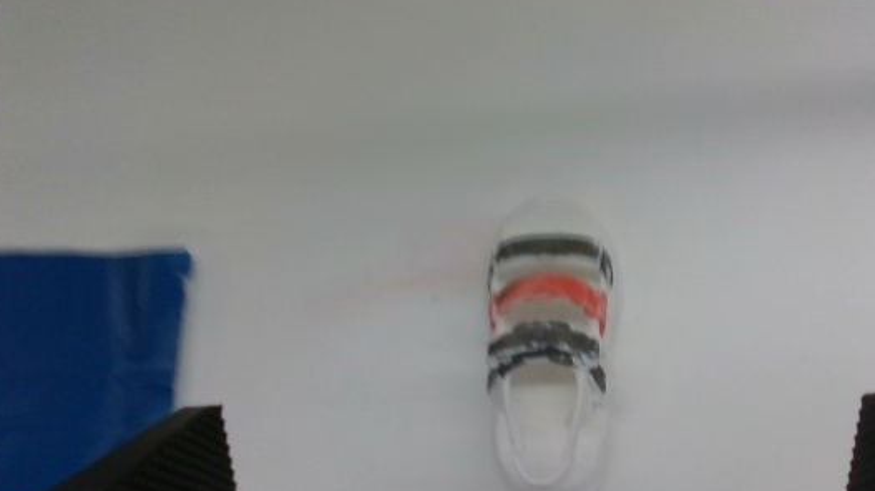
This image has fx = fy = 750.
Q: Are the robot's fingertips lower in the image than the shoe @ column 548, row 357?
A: Yes.
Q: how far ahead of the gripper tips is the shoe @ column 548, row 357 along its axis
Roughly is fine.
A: 0.15 metres.
